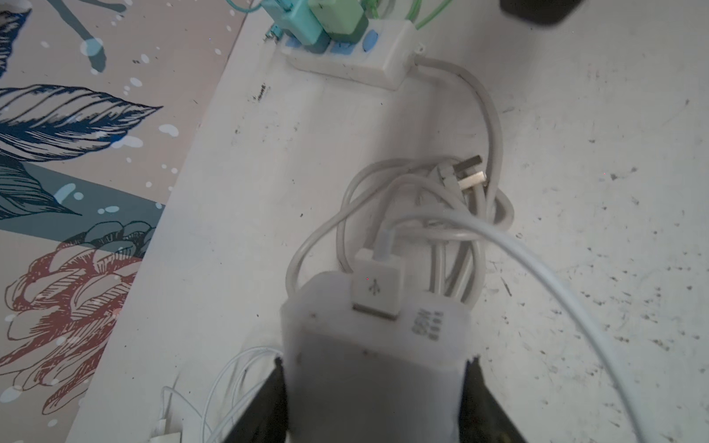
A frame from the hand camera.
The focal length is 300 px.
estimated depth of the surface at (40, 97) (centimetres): 40.5
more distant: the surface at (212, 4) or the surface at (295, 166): surface at (212, 4)
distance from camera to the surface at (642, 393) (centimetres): 13.8
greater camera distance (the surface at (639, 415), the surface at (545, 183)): surface at (545, 183)
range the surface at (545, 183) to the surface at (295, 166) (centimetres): 24.3
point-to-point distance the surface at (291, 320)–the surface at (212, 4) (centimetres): 64.2
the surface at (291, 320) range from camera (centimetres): 8.1
